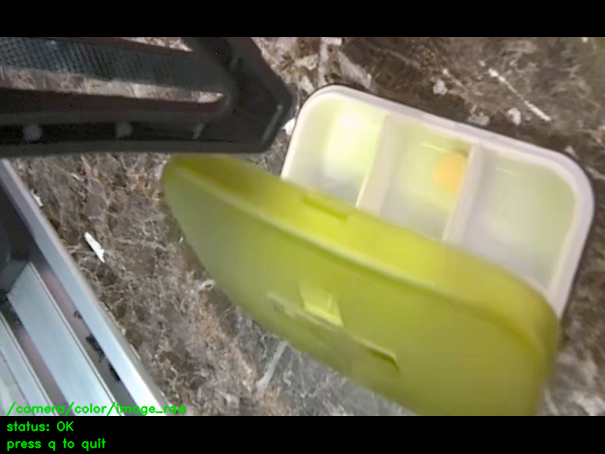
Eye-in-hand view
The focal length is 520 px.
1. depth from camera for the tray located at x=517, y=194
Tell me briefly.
Around 13.9 cm.
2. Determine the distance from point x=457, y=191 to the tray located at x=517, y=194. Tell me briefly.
Estimated: 1.7 cm.
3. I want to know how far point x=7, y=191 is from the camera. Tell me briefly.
It's 27.3 cm away.
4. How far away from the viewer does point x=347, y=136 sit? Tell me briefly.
15.9 cm or so.
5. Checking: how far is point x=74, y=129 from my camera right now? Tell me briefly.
About 10.5 cm from the camera.
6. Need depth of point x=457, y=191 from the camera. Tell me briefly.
14.5 cm from the camera.
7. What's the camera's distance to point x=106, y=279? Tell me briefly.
The camera is 24.2 cm from point x=106, y=279.
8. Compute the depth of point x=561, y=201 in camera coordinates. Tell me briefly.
13.3 cm or so.
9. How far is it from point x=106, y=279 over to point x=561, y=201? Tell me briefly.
I'd say 18.8 cm.
